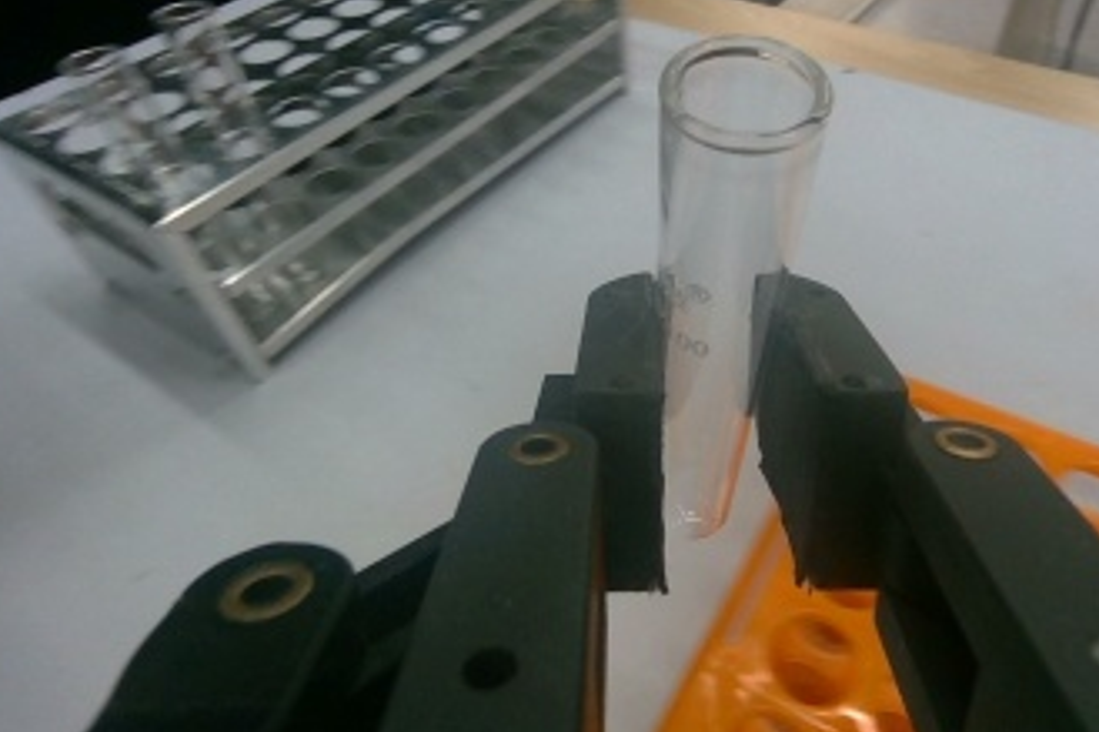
If the hand sits mid-frame, which side of it, right or left, has less room to spare because of the faint tube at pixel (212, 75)?
left

Which way should a virtual pan shift the view, left or right, so that the faint tube drifts toward the centre?
left

